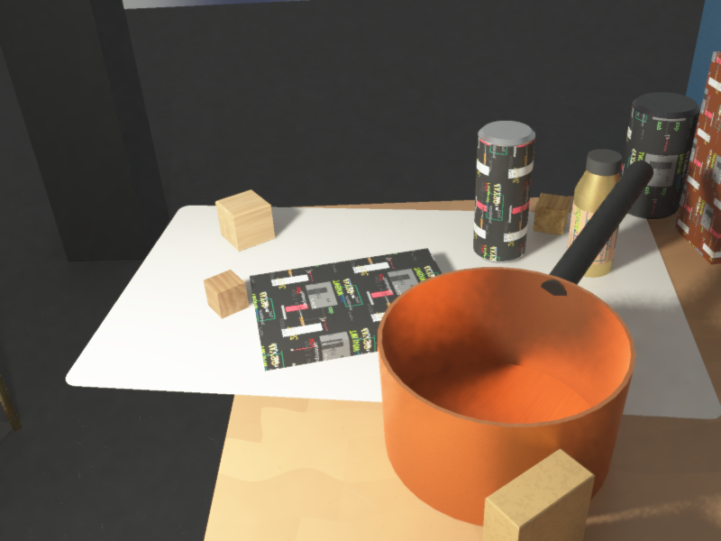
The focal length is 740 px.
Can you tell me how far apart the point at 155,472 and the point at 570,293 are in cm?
123.9

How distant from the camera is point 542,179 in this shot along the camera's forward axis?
2.598m

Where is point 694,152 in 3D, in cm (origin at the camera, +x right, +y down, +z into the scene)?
(33.1, -11.7, 73.2)

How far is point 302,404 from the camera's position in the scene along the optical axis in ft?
1.933

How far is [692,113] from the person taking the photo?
740mm

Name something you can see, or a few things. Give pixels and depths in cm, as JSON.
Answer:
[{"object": "book", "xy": [332, 306], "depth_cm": 66.7}, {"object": "block", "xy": [245, 220], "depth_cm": 77.3}, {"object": "cube", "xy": [551, 214], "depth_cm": 77.6}]

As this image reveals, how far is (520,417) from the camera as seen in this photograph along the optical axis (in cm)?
55.9

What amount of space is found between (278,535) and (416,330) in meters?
0.182

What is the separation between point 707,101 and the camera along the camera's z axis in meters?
0.699

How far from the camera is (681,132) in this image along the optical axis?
746mm

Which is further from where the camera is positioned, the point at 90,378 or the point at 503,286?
the point at 90,378

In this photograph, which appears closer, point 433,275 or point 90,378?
point 90,378

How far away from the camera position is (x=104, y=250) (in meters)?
2.255

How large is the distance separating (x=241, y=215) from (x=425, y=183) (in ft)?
6.231

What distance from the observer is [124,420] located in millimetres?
1691

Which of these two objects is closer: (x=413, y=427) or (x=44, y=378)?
(x=413, y=427)

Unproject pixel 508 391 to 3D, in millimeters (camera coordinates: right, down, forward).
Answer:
(117, 96, 584)

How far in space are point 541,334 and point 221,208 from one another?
373 mm
